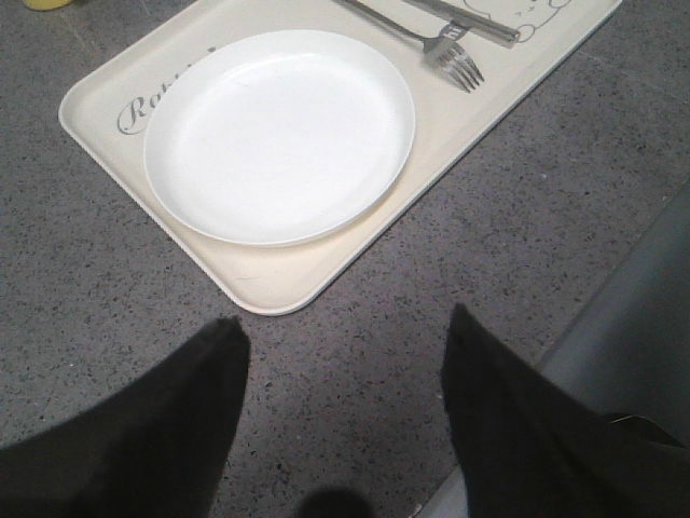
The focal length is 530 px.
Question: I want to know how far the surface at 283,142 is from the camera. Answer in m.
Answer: 0.370 meters

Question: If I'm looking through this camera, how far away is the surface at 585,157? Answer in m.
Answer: 0.339 meters

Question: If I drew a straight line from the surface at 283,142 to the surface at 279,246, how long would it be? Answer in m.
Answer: 0.086 meters

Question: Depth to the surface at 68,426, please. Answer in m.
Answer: 0.074 meters

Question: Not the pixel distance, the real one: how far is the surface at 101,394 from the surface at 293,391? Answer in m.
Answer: 0.110 meters

